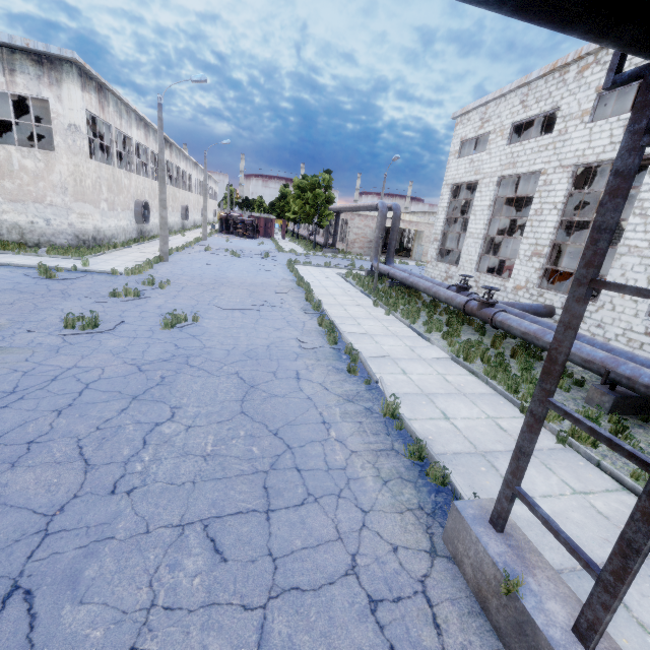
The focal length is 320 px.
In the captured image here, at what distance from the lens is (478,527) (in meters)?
3.47

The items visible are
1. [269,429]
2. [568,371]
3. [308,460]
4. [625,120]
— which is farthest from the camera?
[625,120]

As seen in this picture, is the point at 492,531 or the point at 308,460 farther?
the point at 308,460

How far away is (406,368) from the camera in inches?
348

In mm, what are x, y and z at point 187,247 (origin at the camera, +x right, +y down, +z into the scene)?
(-11645, -6574, 27500)

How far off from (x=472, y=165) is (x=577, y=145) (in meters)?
6.94

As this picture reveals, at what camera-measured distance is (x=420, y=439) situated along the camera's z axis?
514cm

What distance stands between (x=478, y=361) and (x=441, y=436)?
4.87 metres

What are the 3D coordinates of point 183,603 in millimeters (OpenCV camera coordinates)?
(-1309, 2575, 3002)

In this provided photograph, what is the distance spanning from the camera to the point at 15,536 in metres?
3.39

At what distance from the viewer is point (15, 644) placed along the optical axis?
260 cm

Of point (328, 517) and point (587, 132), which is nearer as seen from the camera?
point (328, 517)

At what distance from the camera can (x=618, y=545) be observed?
91.7 inches

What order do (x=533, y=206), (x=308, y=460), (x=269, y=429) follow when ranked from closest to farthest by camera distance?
(x=308, y=460) < (x=269, y=429) < (x=533, y=206)

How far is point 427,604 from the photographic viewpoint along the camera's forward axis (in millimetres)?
3240

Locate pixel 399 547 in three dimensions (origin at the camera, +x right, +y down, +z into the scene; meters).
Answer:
(0.87, 2.60, 3.79)

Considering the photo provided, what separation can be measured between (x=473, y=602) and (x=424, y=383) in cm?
503

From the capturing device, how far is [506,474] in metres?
3.35

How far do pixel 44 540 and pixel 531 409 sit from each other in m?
5.11

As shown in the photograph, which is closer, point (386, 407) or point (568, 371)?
point (386, 407)

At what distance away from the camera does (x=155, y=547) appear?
3457mm

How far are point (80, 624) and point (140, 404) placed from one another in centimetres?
348

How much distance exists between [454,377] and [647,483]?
6.59 meters
